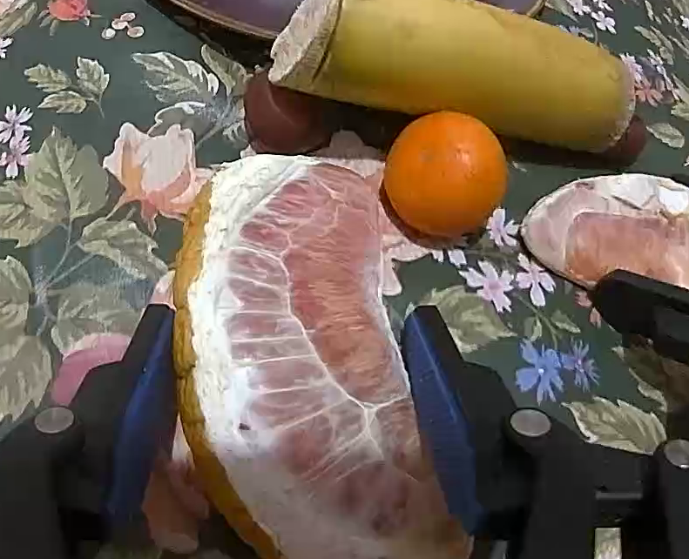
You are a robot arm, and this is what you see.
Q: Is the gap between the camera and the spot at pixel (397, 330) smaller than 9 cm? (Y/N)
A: N
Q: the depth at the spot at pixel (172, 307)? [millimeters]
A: 123 mm
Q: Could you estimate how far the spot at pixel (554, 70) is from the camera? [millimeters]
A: 136 mm
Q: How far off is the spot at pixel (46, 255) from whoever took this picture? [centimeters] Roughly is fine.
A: 12 cm
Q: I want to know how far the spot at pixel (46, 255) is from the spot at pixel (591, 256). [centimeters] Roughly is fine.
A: 15 cm
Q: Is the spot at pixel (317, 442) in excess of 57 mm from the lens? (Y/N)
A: Y
